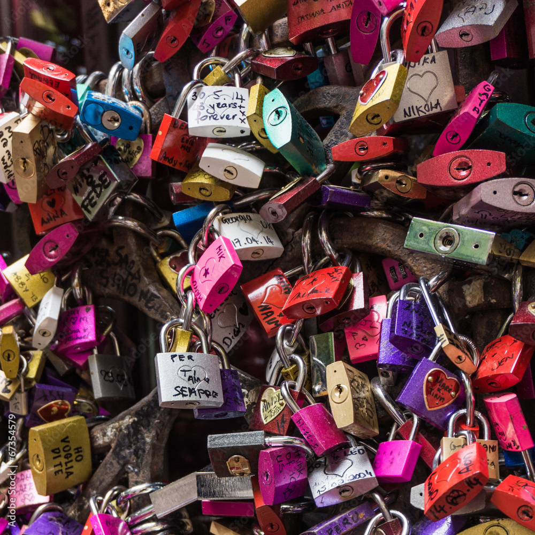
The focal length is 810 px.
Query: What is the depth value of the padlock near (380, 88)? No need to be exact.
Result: 420 mm.
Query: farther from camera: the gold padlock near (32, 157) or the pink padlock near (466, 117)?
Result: The gold padlock.
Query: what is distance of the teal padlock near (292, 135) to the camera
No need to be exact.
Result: 438 mm.
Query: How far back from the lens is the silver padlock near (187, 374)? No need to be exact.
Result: 433 mm.
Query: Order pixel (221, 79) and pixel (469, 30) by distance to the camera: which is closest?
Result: Pixel (469, 30).
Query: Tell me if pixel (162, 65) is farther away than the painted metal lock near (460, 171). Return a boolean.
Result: True
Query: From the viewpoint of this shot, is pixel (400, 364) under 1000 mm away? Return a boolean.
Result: True
